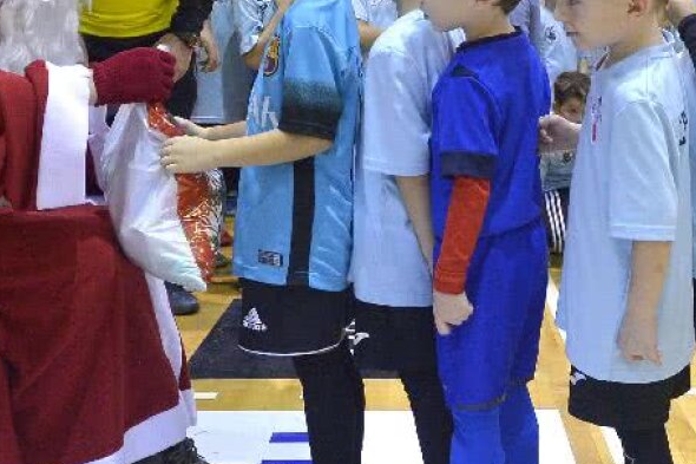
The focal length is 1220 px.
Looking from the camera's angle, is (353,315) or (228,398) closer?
(353,315)

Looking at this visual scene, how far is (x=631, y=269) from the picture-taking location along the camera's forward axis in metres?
2.10

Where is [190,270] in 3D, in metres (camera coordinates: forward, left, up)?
(2.45, 0.31, -0.08)

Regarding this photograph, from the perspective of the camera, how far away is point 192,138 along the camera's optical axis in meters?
2.42

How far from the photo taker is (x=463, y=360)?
88.8 inches

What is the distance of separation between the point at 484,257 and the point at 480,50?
1.26 ft

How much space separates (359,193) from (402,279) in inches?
7.7

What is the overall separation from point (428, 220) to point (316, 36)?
409mm

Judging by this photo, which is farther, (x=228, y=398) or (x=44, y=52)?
(x=228, y=398)

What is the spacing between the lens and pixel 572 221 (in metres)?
2.21

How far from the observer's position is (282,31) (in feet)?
7.71

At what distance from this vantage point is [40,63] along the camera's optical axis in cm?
229

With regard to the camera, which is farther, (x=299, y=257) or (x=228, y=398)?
(x=228, y=398)

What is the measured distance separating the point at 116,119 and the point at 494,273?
86 centimetres

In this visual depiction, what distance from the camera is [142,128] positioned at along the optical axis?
8.00 ft

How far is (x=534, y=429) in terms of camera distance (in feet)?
8.12

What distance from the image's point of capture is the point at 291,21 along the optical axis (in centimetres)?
232

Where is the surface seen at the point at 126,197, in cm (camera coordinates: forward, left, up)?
(244, 44, 7)

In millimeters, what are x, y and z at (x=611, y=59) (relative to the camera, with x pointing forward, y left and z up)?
(2180, -476, 311)

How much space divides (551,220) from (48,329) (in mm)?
3534

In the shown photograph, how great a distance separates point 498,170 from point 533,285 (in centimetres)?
23
